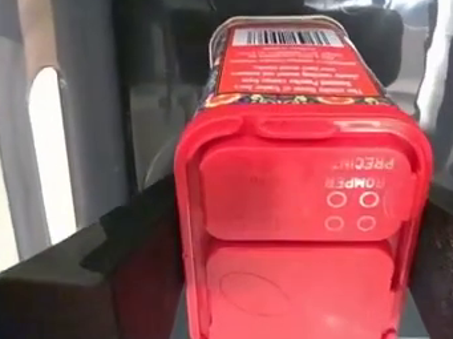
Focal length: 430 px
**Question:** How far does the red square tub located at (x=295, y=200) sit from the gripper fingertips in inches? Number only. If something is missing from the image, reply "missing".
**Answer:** 1.3

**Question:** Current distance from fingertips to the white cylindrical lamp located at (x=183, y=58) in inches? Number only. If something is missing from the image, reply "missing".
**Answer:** missing

